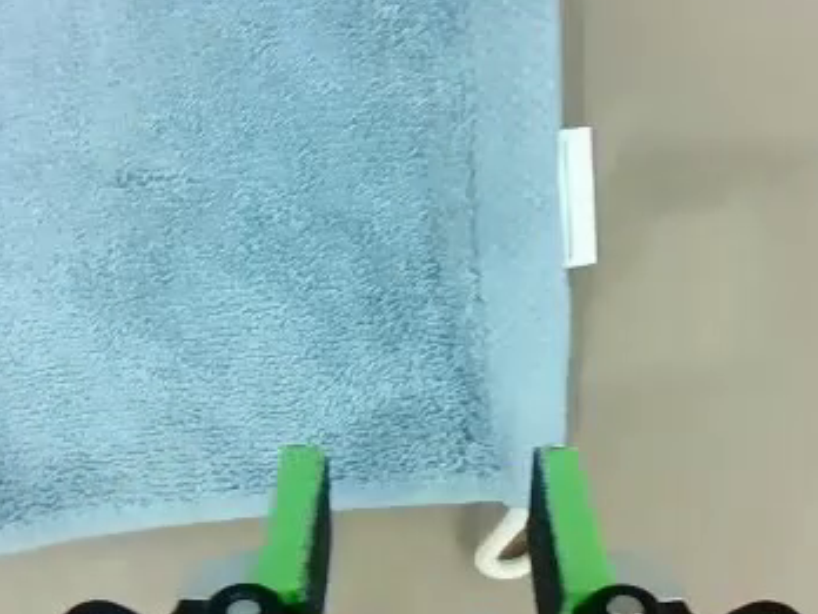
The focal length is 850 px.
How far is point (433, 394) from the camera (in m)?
0.19
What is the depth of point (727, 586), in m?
0.22
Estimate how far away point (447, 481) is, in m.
0.20
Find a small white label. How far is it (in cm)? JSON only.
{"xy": [577, 149], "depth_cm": 18.3}
